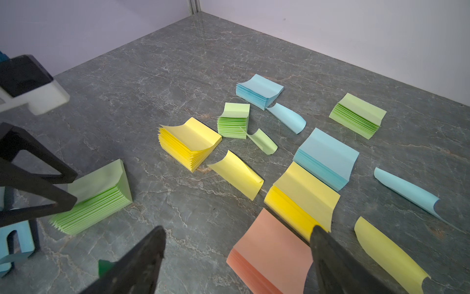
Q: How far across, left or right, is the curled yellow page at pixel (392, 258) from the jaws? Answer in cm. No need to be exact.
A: right: 18 centimetres
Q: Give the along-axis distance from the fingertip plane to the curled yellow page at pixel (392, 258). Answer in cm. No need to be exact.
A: approx. 6 centimetres
